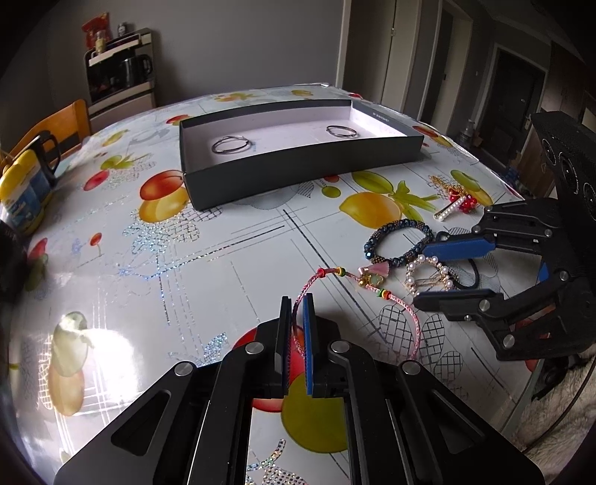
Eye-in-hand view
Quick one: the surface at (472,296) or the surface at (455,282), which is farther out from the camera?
surface at (455,282)
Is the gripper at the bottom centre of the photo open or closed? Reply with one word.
Closed
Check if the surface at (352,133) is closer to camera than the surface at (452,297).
nope
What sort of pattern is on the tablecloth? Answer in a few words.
Colourful fruit and thin lines
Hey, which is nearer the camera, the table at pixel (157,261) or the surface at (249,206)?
table at pixel (157,261)
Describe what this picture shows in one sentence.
A robot gripper holds a pink beaded bracelet over a table with a fruit-patterned cover, where more jewellery lies near a second gripper and two rings or bangles sit in a shallow dark box.
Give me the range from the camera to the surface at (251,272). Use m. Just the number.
0.152
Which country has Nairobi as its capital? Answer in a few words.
Kenya
